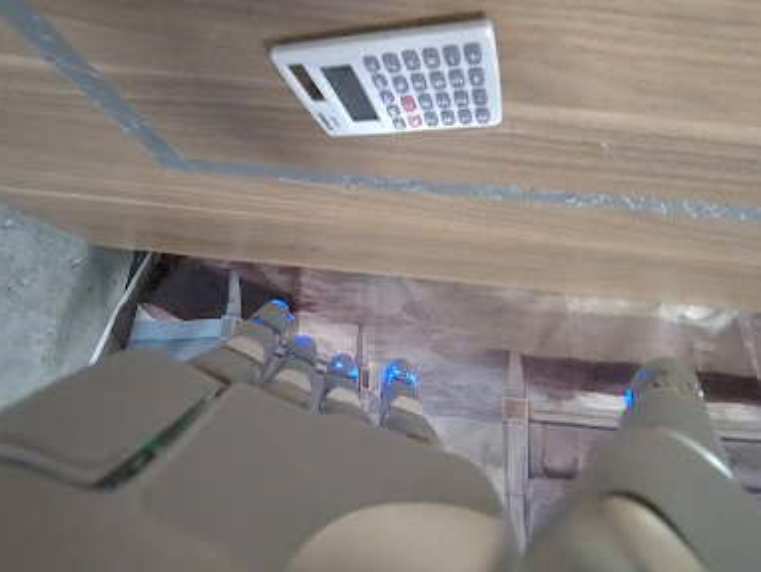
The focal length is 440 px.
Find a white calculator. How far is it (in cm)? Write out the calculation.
Position in the image: (405, 78)
Edges: (298, 95), (498, 71)
Apparent size = sqrt((498 - 298)**2 + (95 - 71)**2) = 201 px
Real size ~ 8.4 cm
Depth = focal length * real size / apparent size = 440 * 8.4 / 201 = 18.4 cm
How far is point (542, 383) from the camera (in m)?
0.484
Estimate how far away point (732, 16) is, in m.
0.140
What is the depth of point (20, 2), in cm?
16.6
